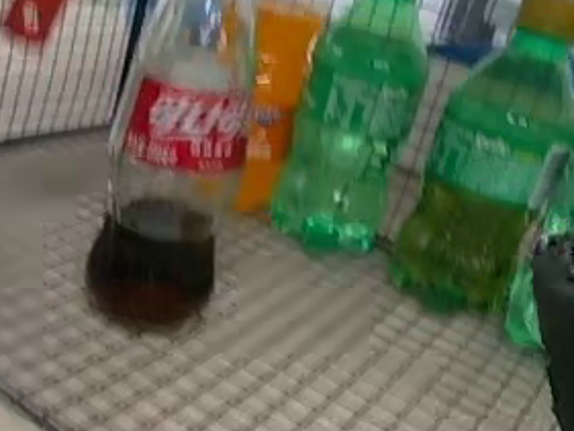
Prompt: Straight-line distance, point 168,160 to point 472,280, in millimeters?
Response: Just about 177 mm.

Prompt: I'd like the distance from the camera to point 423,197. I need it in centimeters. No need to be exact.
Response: Roughly 41 cm.

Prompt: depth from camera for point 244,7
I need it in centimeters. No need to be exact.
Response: Roughly 30 cm.

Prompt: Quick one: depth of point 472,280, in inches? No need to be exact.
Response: Close to 16 in.

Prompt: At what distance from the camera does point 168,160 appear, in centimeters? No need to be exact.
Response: Depth: 30 cm.

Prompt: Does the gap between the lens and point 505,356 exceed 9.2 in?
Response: Yes.

